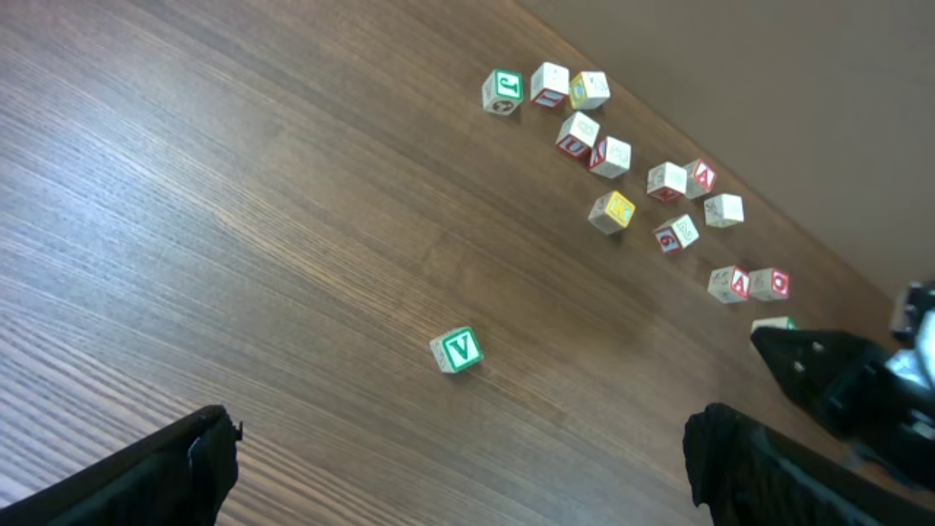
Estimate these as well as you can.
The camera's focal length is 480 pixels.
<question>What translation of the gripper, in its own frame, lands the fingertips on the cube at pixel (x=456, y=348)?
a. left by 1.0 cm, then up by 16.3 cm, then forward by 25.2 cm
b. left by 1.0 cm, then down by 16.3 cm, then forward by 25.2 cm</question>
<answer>b.</answer>
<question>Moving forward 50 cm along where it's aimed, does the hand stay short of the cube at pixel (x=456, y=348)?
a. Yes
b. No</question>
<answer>b.</answer>
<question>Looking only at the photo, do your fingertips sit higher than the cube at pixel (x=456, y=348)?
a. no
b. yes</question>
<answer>a.</answer>
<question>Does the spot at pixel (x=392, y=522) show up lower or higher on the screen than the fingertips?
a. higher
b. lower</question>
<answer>b.</answer>
